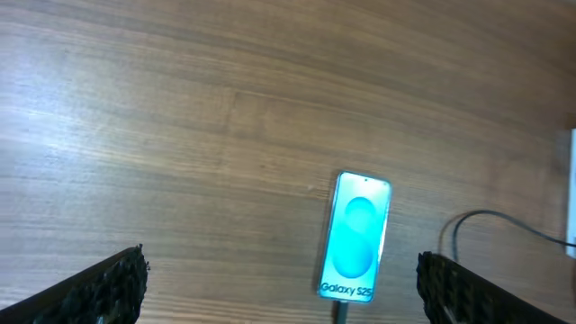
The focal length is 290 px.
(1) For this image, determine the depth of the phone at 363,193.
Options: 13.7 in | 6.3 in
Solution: 13.7 in
